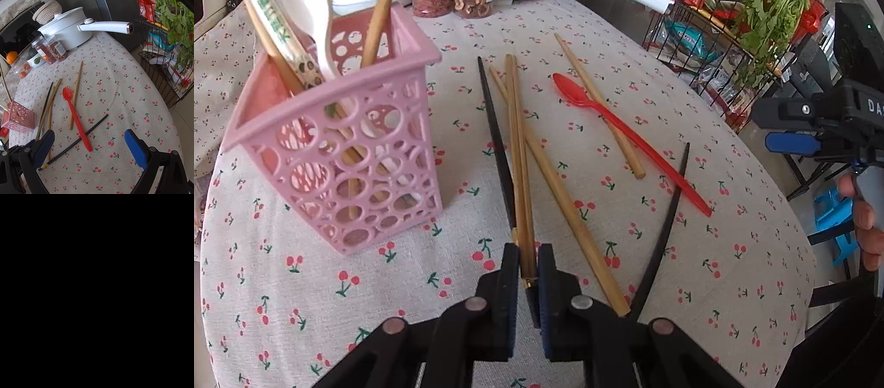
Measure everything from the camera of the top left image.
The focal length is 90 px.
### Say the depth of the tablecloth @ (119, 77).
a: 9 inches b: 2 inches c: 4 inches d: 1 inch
a

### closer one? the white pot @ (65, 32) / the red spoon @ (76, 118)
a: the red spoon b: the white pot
a

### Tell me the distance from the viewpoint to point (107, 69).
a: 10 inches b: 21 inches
a

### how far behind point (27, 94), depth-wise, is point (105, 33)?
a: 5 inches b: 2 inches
b

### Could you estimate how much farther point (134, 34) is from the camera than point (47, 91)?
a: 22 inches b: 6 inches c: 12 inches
c

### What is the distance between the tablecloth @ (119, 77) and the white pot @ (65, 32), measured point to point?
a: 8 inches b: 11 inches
b

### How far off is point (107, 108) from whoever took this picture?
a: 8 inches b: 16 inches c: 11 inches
a

